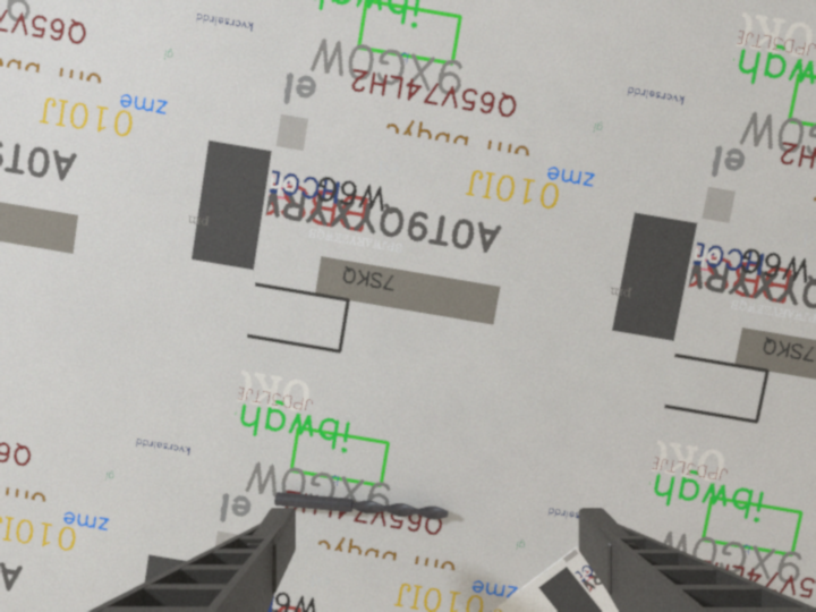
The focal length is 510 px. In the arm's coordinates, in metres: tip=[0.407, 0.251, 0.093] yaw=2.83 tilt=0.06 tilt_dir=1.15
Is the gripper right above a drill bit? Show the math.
Drill bit: at (359, 506)
Going straight down, the gripper lands at: (431, 475)
Gap right in the picture ≈ -0.027 m
Gap up in the picture ≈ -0.010 m
Picture right, in the arm's axes = (cos(yaw), sin(yaw)) = (cos(2.83), sin(2.83)) = (-0.952, 0.307)
Picture up, in the arm's axes = (-sin(yaw), cos(yaw)) = (-0.307, -0.952)
Move = gap right * picture right + gap up * picture up = -0.027 * (-0.952, 0.307) + (-0.010) * (-0.307, -0.952) = (0.029, 0.001) m
Target = tip + move = (0.407, 0.251) + (0.029, 0.001) = (0.436, 0.252) m
Distance to move = sqrt(0.029^2 + 0.001^2) = 0.029 m
Lined up (within 0.02 m)? 0.029 >= 0.02, so no
